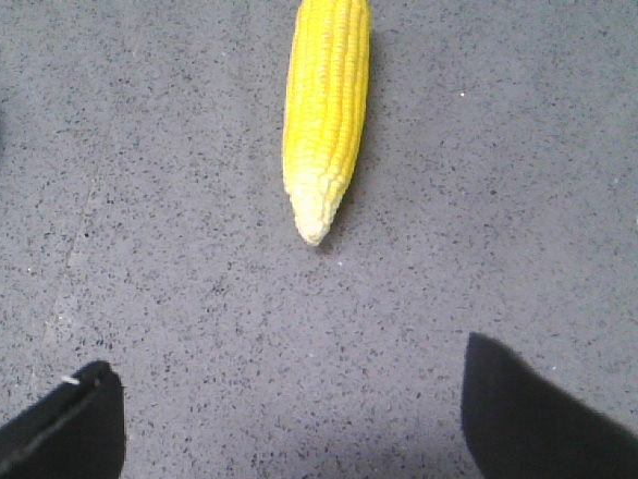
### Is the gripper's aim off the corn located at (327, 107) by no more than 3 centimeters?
no

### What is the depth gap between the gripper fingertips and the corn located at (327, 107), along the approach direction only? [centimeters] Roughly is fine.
20

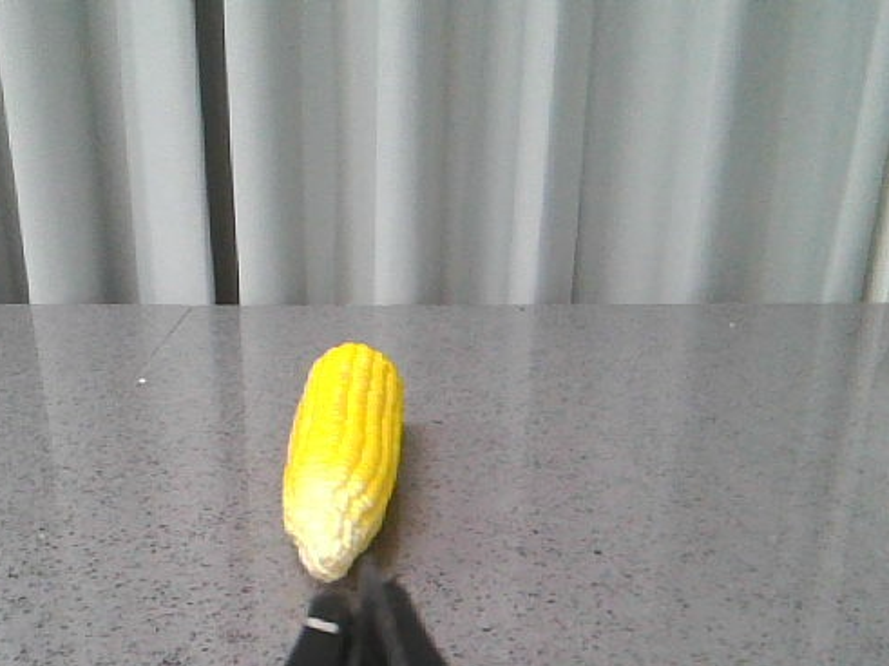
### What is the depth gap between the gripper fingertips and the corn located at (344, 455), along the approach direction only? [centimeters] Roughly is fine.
21

